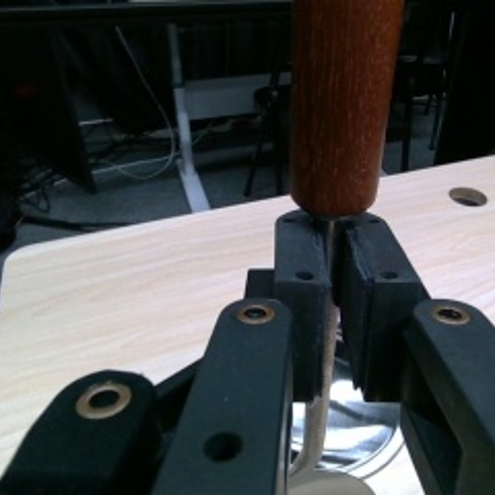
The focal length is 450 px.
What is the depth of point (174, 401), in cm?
7.0
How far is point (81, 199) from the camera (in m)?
1.774
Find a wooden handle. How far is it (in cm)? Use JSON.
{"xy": [347, 29], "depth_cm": 8.0}
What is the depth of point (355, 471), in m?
0.301
